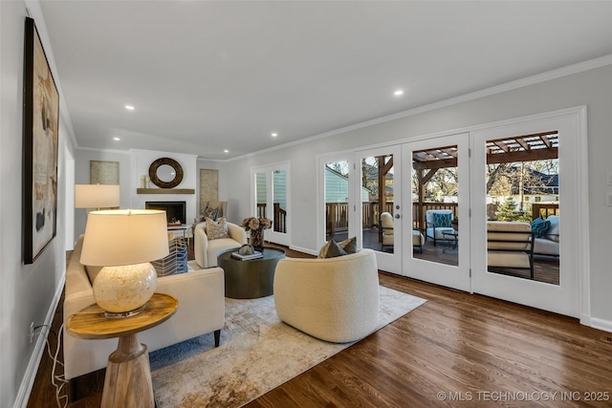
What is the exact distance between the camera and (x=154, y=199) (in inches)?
272

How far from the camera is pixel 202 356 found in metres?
2.02

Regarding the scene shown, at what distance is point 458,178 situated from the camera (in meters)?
3.40

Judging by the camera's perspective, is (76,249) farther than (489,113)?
No

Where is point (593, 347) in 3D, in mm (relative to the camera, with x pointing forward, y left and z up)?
(2152, -2287, -1142)

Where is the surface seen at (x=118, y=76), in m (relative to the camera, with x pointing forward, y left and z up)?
(2.77, 1.92, 1.30)

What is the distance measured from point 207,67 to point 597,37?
329 cm

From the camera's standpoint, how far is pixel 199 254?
4359 millimetres

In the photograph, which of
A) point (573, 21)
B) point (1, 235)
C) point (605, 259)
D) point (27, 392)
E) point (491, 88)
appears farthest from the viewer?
point (491, 88)

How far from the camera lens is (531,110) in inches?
111

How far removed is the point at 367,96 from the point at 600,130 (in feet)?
7.21

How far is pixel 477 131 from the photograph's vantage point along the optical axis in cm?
321

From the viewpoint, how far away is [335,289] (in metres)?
2.13

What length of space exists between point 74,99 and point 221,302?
331cm

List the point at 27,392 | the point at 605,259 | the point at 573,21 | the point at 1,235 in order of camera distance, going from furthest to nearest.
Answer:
the point at 605,259, the point at 573,21, the point at 27,392, the point at 1,235

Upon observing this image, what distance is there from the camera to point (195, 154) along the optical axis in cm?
736

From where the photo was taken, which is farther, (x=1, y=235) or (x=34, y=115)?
(x=34, y=115)

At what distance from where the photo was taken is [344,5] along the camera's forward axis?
1769 millimetres

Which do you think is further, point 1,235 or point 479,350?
point 479,350

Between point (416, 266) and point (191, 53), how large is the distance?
3.67 m

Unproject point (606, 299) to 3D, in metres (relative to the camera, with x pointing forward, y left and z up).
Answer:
(2.43, -2.71, -0.86)

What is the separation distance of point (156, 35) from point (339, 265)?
7.50 ft

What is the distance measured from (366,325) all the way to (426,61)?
2.43 meters
